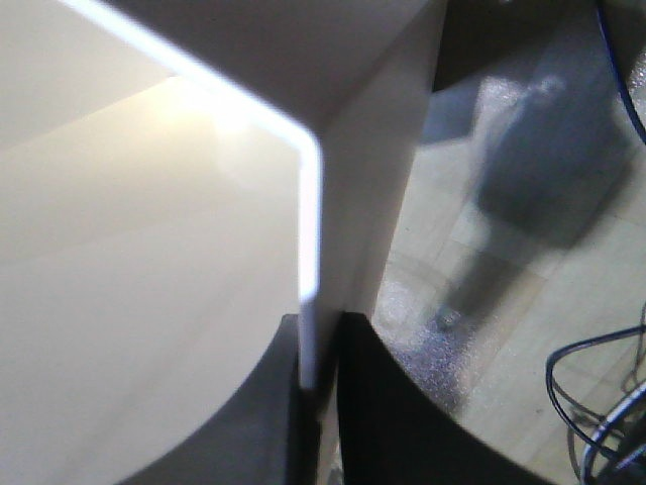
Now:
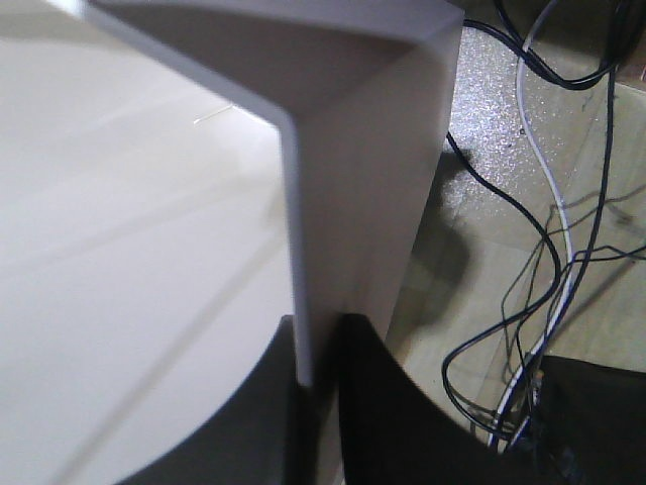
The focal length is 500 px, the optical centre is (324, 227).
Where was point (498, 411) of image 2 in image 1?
[607, 418]
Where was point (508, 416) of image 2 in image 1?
[619, 425]
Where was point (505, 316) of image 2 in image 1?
[642, 323]
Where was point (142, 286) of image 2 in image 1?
[166, 367]
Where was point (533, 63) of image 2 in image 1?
out of view
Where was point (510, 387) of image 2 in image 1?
[630, 397]
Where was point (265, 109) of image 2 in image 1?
moved
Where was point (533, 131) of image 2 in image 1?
out of view
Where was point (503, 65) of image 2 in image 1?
out of view
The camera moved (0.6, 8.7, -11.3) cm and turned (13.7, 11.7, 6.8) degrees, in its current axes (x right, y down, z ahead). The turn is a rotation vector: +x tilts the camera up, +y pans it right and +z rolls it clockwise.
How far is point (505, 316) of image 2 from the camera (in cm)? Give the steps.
Match in image 1: (642, 323)
Lens distortion: small
With the camera's turn undone = (642, 323) rotated by (-13.7, -11.7, -6.8) degrees = (544, 406)
Shift in y = 406 - 316 = 90 px
Pixels from centre = 406 - 227 = 179 px
Depth = (focal length * move down - pixels from centre * move ahead) / shift = (500 * 8.7 - 179 * (-11.3)) / 90 = (4350 - (-2022.7)) / 90 = 6372.7 / 90 = 70.8 cm
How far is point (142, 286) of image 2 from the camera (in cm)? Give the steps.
Match in image 1: (166, 367)
Lens distortion: small
With the camera's turn undone = (166, 367) rotated by (-13.7, -11.7, -6.8) degrees = (47, 559)
Shift in y = 559 - 286 = 273 px
Pixels from centre = 559 - 227 = 332 px
Depth = (focal length * move down - pixels from centre * move ahead) / shift = (500 * 8.7 - 332 * (-11.3)) / 273 = (4350 - (-3751.6)) / 273 = 8101.6 / 273 = 29.7 cm
